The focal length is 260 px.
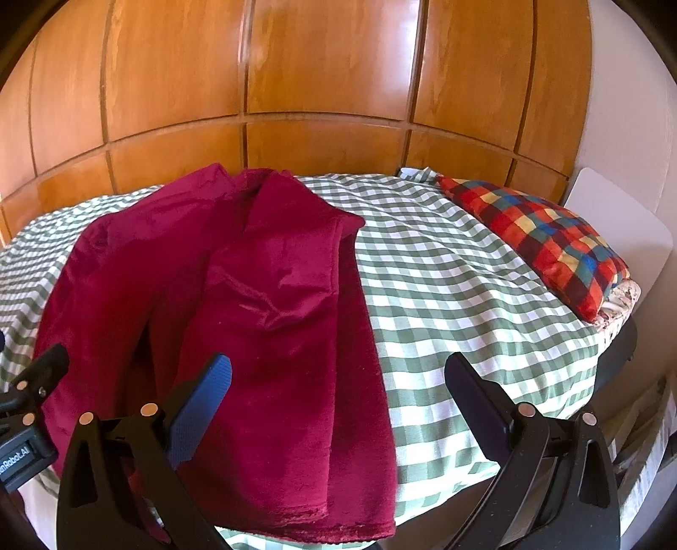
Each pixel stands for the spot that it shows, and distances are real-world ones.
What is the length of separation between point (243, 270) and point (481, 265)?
31.4 centimetres

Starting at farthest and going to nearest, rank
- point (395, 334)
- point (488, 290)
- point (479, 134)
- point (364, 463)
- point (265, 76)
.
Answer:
point (479, 134)
point (265, 76)
point (488, 290)
point (395, 334)
point (364, 463)

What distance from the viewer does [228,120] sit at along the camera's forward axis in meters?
0.461

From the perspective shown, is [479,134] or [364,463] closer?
[364,463]

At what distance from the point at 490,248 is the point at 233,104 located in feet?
1.920

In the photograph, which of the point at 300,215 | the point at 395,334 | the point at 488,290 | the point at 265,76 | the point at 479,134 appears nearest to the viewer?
the point at 395,334

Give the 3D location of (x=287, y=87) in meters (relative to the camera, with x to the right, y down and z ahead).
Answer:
(-0.105, -0.415, 0.437)

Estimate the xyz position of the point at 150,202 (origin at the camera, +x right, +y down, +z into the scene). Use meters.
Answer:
(-0.260, -0.109, 0.282)

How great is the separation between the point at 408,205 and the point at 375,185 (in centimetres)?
8.5

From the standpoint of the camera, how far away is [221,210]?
0.327 metres

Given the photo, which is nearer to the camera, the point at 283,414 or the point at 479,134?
the point at 283,414

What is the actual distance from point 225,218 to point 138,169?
1.433 feet

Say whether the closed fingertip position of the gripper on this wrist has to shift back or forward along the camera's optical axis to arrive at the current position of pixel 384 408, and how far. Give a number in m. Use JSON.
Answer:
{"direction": "forward", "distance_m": 0.030}

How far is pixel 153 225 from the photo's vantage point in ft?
0.889

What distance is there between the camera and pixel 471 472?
0.134 meters

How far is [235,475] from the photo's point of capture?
0.335ft

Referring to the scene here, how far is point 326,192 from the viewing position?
450 mm

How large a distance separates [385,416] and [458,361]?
86 millimetres

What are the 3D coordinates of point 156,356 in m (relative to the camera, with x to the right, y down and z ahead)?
(-0.126, 0.053, 0.144)

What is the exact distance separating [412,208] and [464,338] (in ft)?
0.915

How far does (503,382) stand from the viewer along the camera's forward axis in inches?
7.06

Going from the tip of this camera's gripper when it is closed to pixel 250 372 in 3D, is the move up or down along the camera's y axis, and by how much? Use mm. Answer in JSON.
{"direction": "down", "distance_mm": 23}

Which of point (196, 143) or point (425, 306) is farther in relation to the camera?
point (196, 143)

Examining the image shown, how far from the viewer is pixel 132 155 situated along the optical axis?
0.441m

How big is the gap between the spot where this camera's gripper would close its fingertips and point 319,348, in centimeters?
5.9

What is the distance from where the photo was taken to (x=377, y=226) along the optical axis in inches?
14.78

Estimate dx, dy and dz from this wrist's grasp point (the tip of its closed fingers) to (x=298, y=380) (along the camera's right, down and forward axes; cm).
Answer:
(-2.6, 2.9, 3.1)
